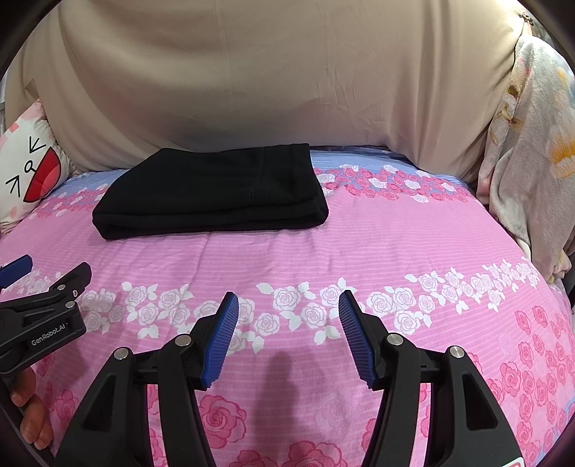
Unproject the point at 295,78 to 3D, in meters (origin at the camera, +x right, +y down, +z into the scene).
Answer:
(0.012, -0.282, 0.308)

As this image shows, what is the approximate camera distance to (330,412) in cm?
10.9

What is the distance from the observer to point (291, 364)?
0.451 feet

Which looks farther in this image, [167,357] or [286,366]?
[286,366]

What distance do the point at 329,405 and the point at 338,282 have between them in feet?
0.362

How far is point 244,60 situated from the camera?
0.901 ft

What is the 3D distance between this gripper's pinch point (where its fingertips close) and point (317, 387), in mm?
63

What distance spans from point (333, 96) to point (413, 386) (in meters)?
0.428

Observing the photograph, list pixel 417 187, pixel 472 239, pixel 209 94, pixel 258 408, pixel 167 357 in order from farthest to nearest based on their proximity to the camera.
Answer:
1. pixel 417 187
2. pixel 209 94
3. pixel 472 239
4. pixel 258 408
5. pixel 167 357

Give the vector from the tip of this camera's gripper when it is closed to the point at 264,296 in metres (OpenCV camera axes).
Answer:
(-0.021, 0.009, 0.053)

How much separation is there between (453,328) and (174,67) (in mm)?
534

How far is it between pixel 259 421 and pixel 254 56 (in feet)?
1.485

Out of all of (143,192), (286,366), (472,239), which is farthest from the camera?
(472,239)

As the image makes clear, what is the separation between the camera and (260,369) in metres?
0.134

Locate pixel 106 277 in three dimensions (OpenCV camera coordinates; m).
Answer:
(-0.201, 0.039, 0.183)

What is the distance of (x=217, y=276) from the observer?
19.9 cm

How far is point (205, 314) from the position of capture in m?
0.164

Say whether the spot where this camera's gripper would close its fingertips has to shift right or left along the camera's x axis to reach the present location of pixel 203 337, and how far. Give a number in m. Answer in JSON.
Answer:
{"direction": "left", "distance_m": 0.035}

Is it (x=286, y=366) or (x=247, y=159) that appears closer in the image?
(x=286, y=366)

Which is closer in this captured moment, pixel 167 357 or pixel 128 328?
pixel 167 357

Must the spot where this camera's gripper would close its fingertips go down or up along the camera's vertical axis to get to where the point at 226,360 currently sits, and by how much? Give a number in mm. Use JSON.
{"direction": "down", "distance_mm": 47}

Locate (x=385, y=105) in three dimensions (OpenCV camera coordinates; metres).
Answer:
(0.196, -0.277, 0.359)

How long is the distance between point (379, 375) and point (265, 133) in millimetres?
442

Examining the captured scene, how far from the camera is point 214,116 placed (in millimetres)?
357

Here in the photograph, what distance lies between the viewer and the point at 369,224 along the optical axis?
27.8 centimetres

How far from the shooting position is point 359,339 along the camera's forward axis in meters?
0.081

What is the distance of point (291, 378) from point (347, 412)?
0.045m
